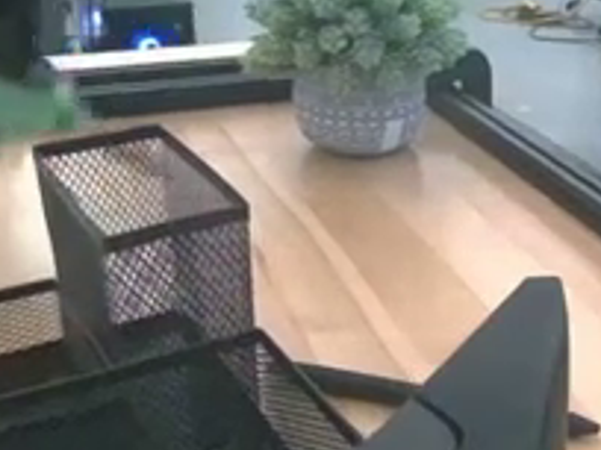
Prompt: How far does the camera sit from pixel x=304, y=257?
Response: That's 21.8 inches.

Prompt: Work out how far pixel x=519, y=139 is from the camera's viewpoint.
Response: Roughly 26.9 inches from the viewpoint.

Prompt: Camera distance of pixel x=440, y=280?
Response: Roughly 20.5 inches from the viewpoint.

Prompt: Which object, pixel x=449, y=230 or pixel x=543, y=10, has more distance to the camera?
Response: Farther: pixel x=543, y=10

